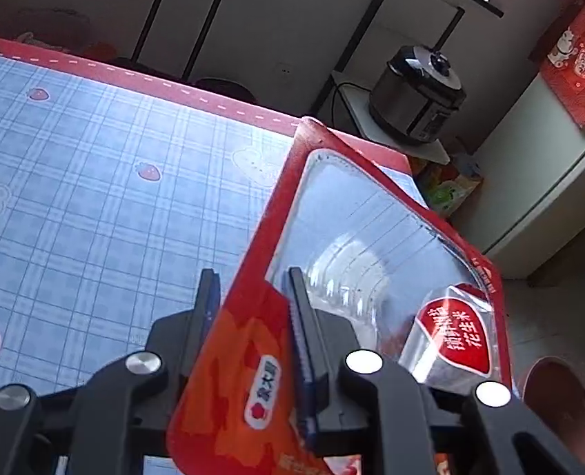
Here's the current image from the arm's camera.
(1) Please verify whether the lens is less than 1000 mm from pixel (392,88).
A: Yes B: No
Solution: B
(2) Please verify whether the lens is less than 1000 mm from pixel (71,92).
A: Yes B: No
Solution: A
(3) Please verify whether the lens is less than 200 mm from pixel (315,409).
A: No B: Yes
Solution: B
(4) Please verify whether the lens is less than 800 mm from pixel (163,270).
A: Yes B: No
Solution: A
(5) Please verify whether the lens is less than 500 mm from pixel (1,317).
A: Yes B: No
Solution: A
